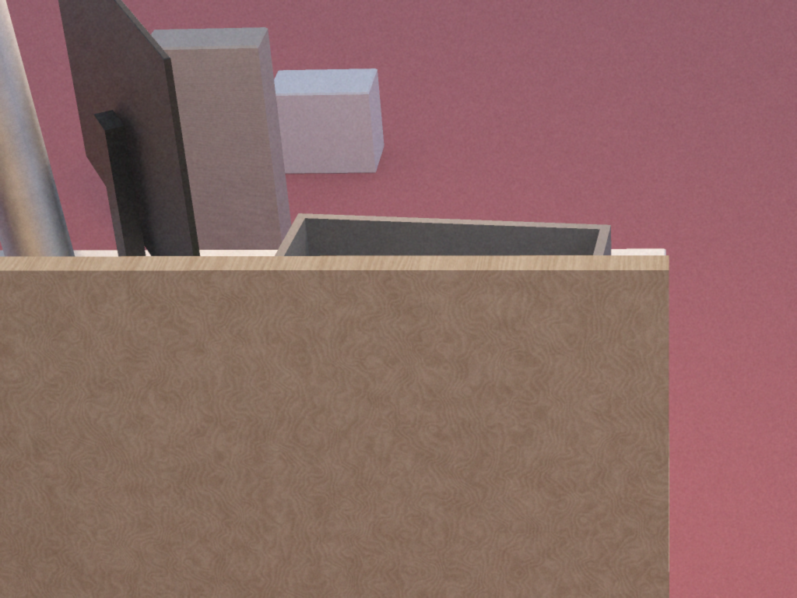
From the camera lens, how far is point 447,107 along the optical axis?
4.470 meters

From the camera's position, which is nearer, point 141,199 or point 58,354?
point 58,354

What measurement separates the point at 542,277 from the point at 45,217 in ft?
2.917

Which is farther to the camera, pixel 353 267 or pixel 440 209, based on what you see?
pixel 440 209

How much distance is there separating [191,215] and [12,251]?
197 millimetres

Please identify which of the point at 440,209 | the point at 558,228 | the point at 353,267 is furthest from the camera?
the point at 440,209

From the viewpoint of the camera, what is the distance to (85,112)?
246.3cm

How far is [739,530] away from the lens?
2.952 meters

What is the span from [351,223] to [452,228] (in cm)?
13.1

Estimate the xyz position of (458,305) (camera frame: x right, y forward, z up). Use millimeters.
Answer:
(41, 1239, -5)

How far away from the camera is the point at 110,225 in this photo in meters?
4.058

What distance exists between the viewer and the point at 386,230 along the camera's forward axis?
7.532ft

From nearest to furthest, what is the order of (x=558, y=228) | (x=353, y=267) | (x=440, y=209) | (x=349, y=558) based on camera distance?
1. (x=353, y=267)
2. (x=349, y=558)
3. (x=558, y=228)
4. (x=440, y=209)

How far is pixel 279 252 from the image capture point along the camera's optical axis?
2239 mm

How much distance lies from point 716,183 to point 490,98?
2.356ft

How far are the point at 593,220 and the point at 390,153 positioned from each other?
0.597 metres

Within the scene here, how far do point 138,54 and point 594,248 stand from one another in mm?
611

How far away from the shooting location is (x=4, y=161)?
1934mm

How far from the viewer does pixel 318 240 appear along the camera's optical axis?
232.6cm

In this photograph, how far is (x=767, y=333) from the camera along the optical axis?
3.460m

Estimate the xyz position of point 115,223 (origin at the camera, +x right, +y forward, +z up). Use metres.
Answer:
(-0.358, 2.303, 0.096)

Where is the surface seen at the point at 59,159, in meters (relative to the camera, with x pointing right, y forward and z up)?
(-0.817, 4.379, 0.337)

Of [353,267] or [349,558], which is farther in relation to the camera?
[349,558]
